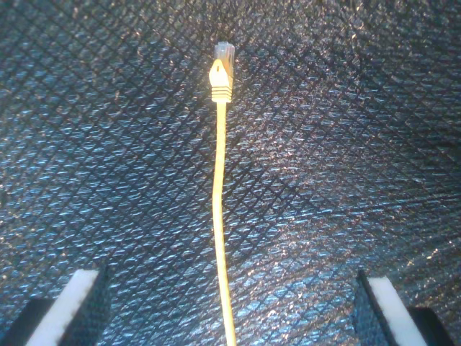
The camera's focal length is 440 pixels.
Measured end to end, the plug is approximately 4.0 cm.
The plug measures 1.5 cm across.
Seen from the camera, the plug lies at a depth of 27.6 cm.
